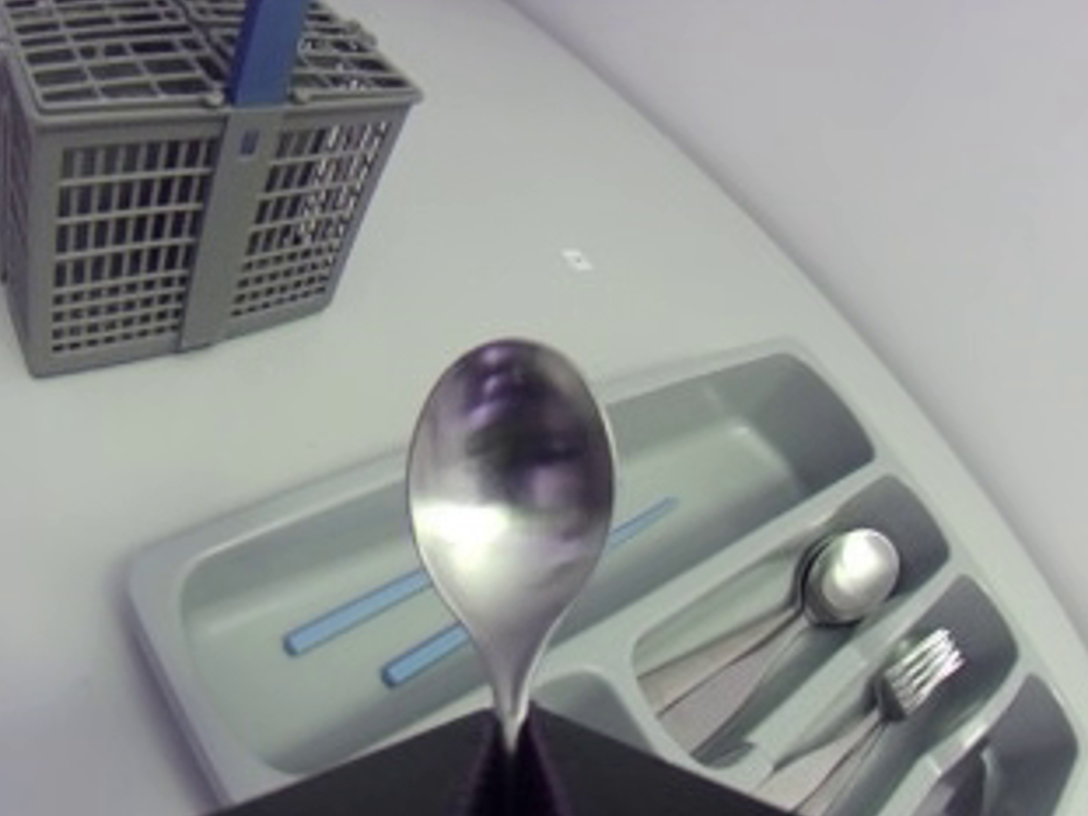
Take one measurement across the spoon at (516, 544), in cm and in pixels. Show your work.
Physical size ≈ 2.4 cm
Endpoints: (418, 544), (606, 544)
Size in pixels = 606 - 418 = 188 px
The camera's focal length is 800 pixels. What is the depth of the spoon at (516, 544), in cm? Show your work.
Distance from the camera = focal length * physical size / size in pixels = 800 * 2.4 / 188 = 10.2 cm
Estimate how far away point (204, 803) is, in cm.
21.3
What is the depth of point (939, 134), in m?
0.516
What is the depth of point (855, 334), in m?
0.607
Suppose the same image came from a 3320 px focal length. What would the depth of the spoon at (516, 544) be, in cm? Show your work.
Distance from the camera = focal length * physical size / size in pixels = 3320 * 2.4 / 188 = 42.4 cm
